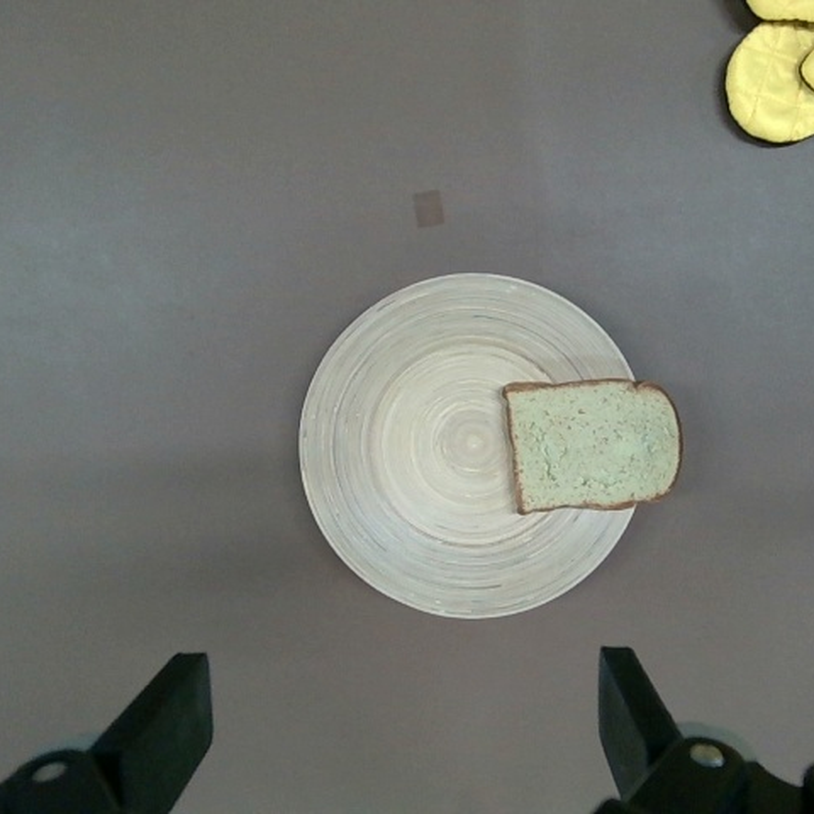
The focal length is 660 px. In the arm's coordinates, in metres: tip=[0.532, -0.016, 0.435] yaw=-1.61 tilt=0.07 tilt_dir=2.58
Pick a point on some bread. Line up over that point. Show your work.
Bread: at (597, 445)
Spot straight below the gripper: (455, 412)
Gap right in the picture ≈ 0.121 m
Gap up in the picture ≈ -0.023 m
Picture right, in the arm's axes = (cos(yaw), sin(yaw)) = (cos(-1.61), sin(-1.61)) = (-0.039, -0.999)
Picture up, in the arm's axes = (-sin(yaw), cos(yaw)) = (0.999, -0.039)
Move = gap right × picture right + gap up × picture up = 0.121 × (-0.039, -0.999) + (-0.023) × (0.999, -0.039) = (-0.028, -0.120) m
New position = tip + move = (0.532, -0.016) + (-0.028, -0.120) = (0.504, -0.136) m
Length of the move = √((-0.028)² + (-0.120)²) = 0.123 m
Lined up to begin with (within 0.02 m)? 0.123 ≥ 0.02, so no
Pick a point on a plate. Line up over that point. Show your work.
Plate: at (404, 436)
Spot straight below the gripper: (455, 412)
Gap right in the picture ≈ -0.045 m
Gap up in the picture ≈ -0.021 m
Picture right, in the arm's axes = (cos(yaw), sin(yaw)) = (cos(-1.61), sin(-1.61)) = (-0.039, -0.999)
Picture up, in the arm's axes = (-sin(yaw), cos(yaw)) = (0.999, -0.039)
Move = gap right × picture right + gap up × picture up = -0.045 × (-0.039, -0.999) + (-0.021) × (0.999, -0.039) = (-0.019, 0.046) m
New position = tip + move = (0.532, -0.016) + (-0.019, 0.046) = (0.513, 0.030) m
Length of the move = √((-0.019)² + 0.046²) = 0.050 m
Lined up to begin with (within 0.02 m)? 0.050 ≥ 0.02, so no
